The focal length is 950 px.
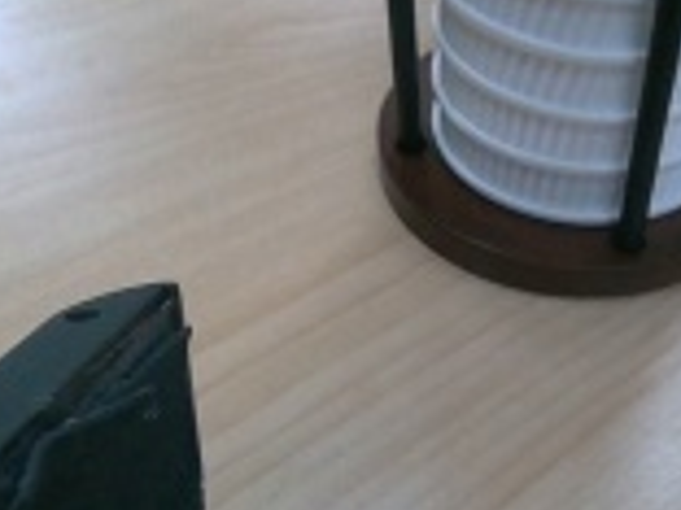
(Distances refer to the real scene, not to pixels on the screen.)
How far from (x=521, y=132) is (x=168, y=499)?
14.4 cm

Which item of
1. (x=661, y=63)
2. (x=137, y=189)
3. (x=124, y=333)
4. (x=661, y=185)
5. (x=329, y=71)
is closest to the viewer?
(x=124, y=333)

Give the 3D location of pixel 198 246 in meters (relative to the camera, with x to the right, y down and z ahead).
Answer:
(-0.034, -0.002, 0.248)

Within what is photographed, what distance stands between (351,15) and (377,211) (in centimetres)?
9.7

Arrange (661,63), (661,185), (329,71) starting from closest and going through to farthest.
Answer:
(661,63), (661,185), (329,71)

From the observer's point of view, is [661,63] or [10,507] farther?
[661,63]

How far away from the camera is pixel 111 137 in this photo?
0.283 m

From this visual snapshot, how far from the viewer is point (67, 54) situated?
1.030 feet

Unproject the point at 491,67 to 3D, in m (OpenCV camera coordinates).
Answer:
(0.034, -0.041, 0.211)

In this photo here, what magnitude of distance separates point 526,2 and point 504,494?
3.96 inches

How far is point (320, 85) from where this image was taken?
29.5 centimetres

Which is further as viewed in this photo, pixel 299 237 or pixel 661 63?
pixel 299 237

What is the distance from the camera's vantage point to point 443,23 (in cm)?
22.4

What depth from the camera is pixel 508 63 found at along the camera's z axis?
207mm

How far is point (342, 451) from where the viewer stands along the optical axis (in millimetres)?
199

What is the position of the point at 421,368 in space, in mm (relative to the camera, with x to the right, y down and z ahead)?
(19, 26, 213)

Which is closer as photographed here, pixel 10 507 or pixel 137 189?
pixel 10 507

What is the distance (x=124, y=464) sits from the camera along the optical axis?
8.7 centimetres

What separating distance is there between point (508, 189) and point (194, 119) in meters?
0.102

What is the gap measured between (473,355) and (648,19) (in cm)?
8.1

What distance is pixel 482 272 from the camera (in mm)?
230

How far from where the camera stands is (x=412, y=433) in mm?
201

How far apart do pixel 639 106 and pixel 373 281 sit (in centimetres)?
7.7
